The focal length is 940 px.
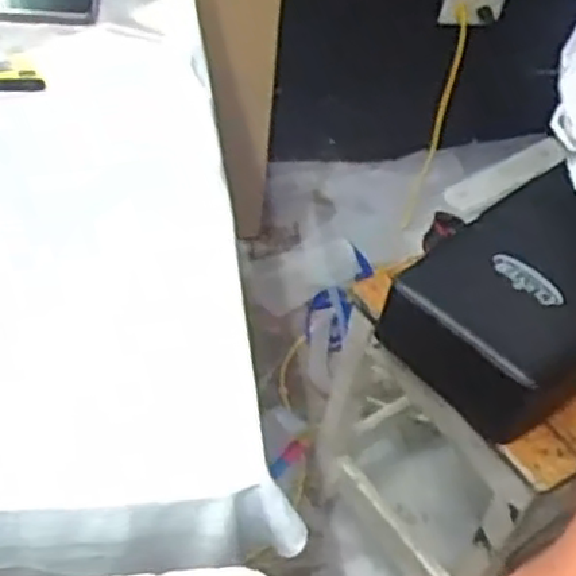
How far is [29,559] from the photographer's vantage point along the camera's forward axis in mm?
585

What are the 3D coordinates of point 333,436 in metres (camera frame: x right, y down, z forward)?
(0.064, 0.207, 1.336)

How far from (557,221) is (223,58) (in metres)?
0.787

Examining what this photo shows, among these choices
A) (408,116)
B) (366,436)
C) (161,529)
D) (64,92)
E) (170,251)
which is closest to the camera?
(161,529)

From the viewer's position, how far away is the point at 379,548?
4.656ft

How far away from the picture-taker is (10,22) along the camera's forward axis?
0.872 m

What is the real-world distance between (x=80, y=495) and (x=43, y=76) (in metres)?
0.419

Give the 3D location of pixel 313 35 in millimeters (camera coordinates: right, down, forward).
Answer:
(49, -479, 1758)

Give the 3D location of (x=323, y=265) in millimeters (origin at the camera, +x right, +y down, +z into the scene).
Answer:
(66, -44, 1773)

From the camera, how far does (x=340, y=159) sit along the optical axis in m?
2.022

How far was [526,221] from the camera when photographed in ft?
3.695

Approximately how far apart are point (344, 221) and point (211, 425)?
1285 mm

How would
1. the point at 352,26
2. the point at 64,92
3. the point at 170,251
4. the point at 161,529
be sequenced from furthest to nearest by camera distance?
the point at 352,26 → the point at 64,92 → the point at 170,251 → the point at 161,529

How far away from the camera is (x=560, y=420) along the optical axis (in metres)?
1.074

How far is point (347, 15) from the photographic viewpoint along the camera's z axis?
69.68 inches

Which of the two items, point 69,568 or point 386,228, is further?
point 386,228

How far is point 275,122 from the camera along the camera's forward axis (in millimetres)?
1884

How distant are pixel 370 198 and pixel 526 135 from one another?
35.0cm

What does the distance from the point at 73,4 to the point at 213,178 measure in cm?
28.4

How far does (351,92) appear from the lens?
190.6 cm

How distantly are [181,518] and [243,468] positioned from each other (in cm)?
4.8

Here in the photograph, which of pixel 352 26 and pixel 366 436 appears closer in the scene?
pixel 366 436

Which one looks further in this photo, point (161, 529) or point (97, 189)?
point (97, 189)
